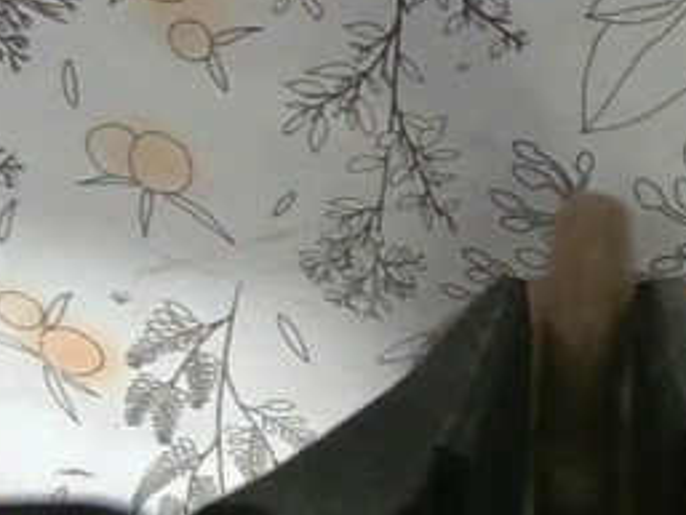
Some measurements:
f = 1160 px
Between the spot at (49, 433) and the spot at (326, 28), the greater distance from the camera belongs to the spot at (49, 433).
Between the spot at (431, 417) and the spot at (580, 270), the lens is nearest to the spot at (431, 417).
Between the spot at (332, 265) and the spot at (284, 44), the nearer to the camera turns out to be the spot at (284, 44).
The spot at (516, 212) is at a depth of 160 mm.
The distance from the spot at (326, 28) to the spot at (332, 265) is 42 mm.
